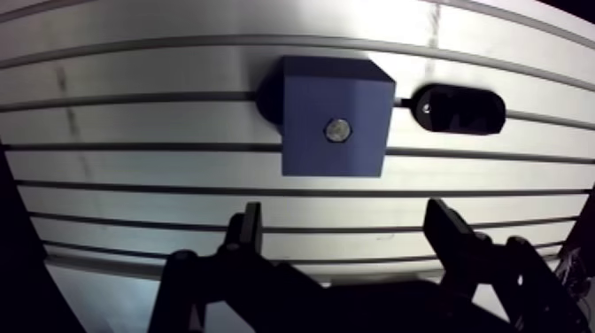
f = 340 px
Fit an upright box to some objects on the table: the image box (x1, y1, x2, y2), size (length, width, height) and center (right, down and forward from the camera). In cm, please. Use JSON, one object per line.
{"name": "blue box", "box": [257, 56, 396, 177], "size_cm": [9.3, 7.5, 7.1], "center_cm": [1.6, -4.4, 25.8]}
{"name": "black oval device", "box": [410, 84, 506, 135], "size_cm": [9.8, 4.0, 3.9], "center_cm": [15.1, -5.3, 27.8]}

